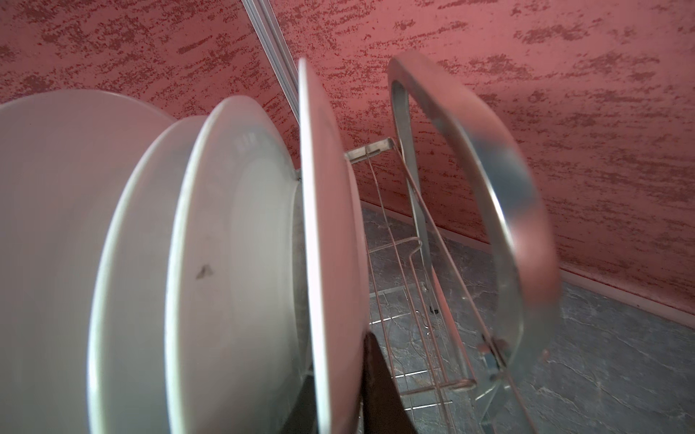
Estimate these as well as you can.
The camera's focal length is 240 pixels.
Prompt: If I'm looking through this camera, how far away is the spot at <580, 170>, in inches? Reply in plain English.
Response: 11.9 inches or so.

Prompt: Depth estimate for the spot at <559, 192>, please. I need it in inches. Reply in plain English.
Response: Looks like 13.2 inches.

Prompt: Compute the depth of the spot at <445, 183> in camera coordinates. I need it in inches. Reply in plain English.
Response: I'd estimate 18.0 inches.

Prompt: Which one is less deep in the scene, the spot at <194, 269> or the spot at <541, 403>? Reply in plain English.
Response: It looks like the spot at <194, 269> is nearer.

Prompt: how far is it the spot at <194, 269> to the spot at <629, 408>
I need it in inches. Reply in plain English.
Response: That's roughly 19.4 inches.

